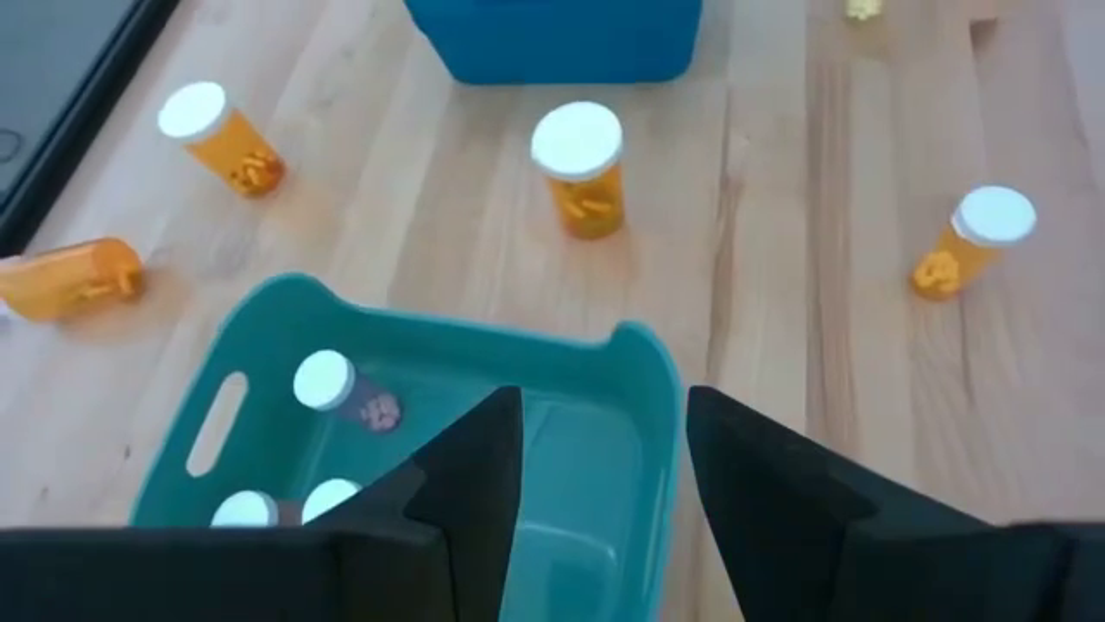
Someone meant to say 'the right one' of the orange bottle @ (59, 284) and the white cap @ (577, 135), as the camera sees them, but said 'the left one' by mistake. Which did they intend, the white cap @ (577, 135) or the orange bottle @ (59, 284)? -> The white cap.
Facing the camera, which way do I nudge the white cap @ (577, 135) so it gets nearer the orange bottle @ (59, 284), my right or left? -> Right.
